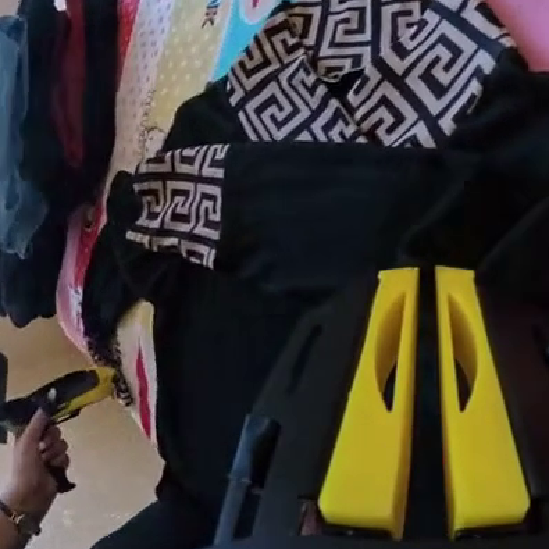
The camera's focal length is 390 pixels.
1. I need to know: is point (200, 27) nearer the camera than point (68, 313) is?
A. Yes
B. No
A. Yes
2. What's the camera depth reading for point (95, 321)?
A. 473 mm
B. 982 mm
A. 473 mm
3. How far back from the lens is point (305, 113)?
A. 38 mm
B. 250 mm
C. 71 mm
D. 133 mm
B. 250 mm
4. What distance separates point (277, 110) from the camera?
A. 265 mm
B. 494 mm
A. 265 mm
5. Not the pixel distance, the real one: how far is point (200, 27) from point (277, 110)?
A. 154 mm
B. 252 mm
A. 154 mm
